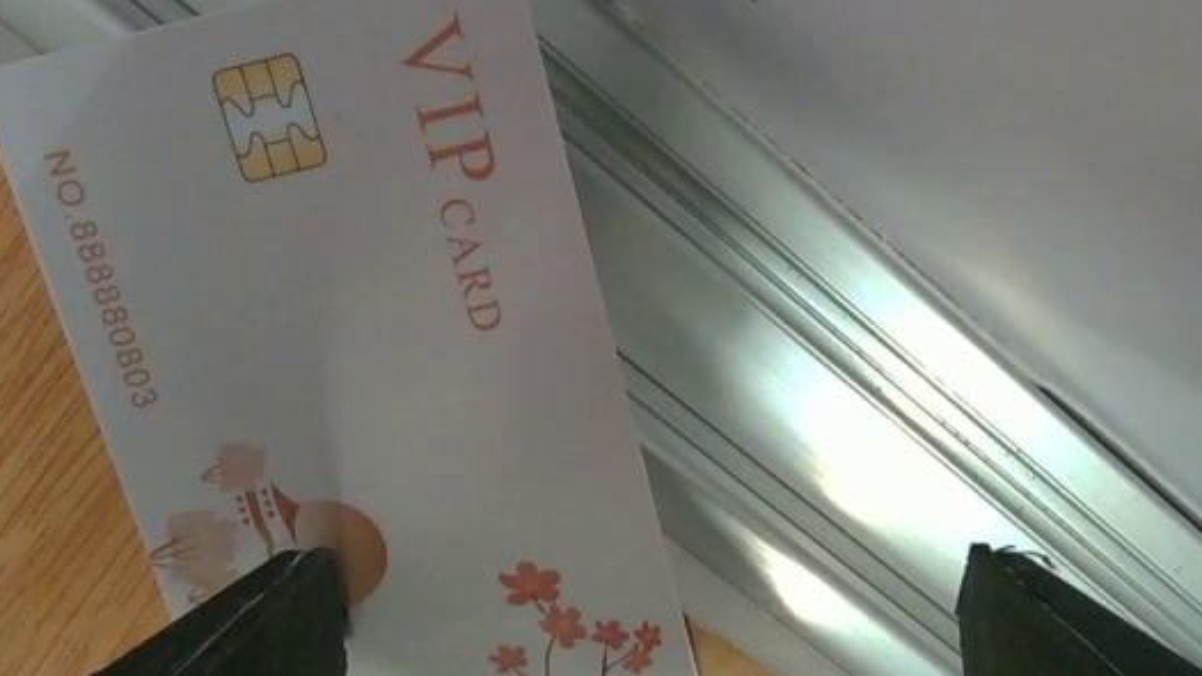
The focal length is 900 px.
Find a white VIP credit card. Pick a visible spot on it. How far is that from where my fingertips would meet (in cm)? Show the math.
Where the fingertips would meet: pixel (647, 604), depth: about 9.5 cm
White VIP credit card: pixel (298, 205), depth: about 9.0 cm
Forward = object depth - fingertip depth = 9.0 - 9.5 = -0.5 cm
Right of the fingertips: about -3.5 cm
Down from the fingertips: about -4.2 cm
Total distance = sqrt(forward^2 + right^2 + down^2) = sqrt((-0.5)^2 + (-3.5)^2 + (-4.2)^2) = 5.5 cm
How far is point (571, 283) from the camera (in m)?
0.093
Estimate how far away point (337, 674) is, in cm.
9.9
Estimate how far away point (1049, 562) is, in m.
0.155
